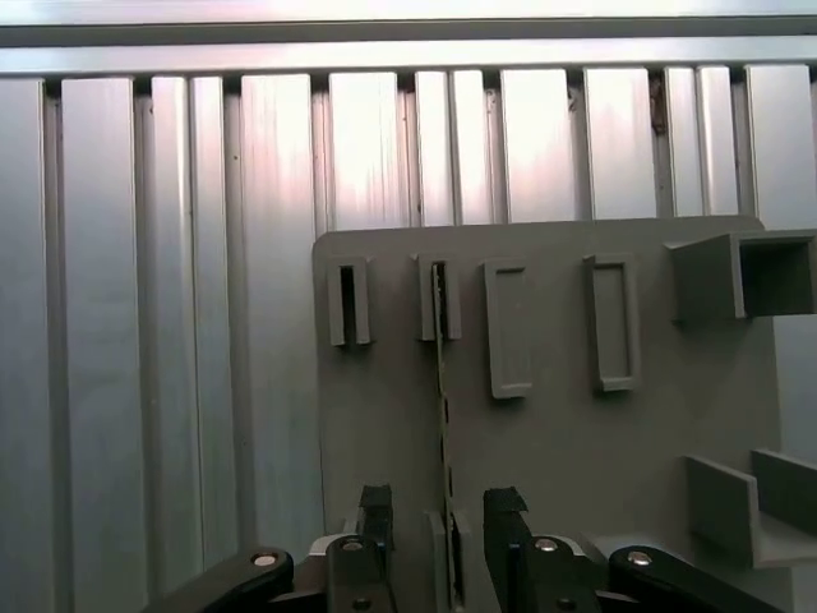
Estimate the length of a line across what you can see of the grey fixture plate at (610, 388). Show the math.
Physical span ~ 20.5 cm
Opposite edges: (322, 430), (778, 411)
Span in pixels = sqrt((778 - 322)**2 + (430 - 411)**2) = 456 px
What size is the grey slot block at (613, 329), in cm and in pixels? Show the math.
Physical span ~ 5.7 cm
Opposite edges: (609, 255), (617, 390)
Span in pixels = sqrt((617 - 609)**2 + (390 - 255)**2) = 135 px
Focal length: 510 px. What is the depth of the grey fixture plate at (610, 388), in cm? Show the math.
Depth = focal length * physical span / span in pixels = 510 * 20.5 / 456 = 22.9 cm
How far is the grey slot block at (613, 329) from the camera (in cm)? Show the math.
Depth = focal length * physical span / span in pixels = 510 * 5.7 / 135 = 21.5 cm
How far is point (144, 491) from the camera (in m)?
0.220
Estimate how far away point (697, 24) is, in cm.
23.9
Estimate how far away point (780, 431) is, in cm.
22.7
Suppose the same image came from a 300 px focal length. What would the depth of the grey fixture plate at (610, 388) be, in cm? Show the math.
Depth = focal length * physical span / span in pixels = 300 * 20.5 / 456 = 13.5 cm
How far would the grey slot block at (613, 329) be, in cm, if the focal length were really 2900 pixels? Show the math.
Depth = focal length * physical span / span in pixels = 2900 * 5.7 / 135 = 122.4 cm
